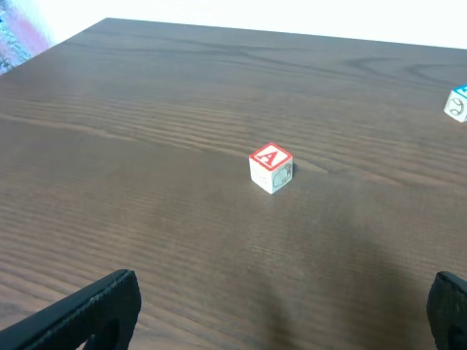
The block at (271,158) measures 43 millimetres across.
